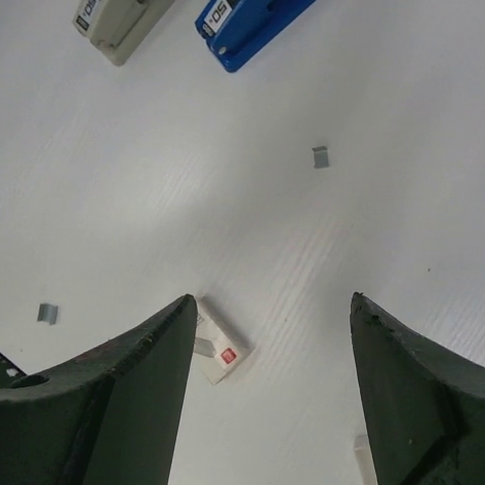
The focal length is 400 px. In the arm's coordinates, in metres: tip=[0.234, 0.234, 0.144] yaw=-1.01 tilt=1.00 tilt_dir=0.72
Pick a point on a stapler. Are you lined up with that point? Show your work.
Stapler: pixel (236, 28)
Going straight down, the gripper lands at: (319, 298)
Error right in the picture ~ -0.048 m
Error up in the picture ~ 0.177 m
Picture right, in the arm's axes = (cos(yaw), sin(yaw)) = (cos(-1.01), sin(-1.01)) = (0.532, -0.847)
Picture up, in the arm's axes = (-sin(yaw), cos(yaw)) = (0.847, 0.532)
Move = error right * picture right + error up * picture up = -0.048 * (0.532, -0.847) + 0.177 * (0.847, 0.532) = (0.124, 0.135) m
Goal = tip + move = (0.234, 0.234) + (0.124, 0.135) = (0.358, 0.369) m
Length of the move = sqrt(0.124**2 + 0.135**2) = 0.183 m
Lined up (within 0.02 m)? 0.183 >= 0.02, so no
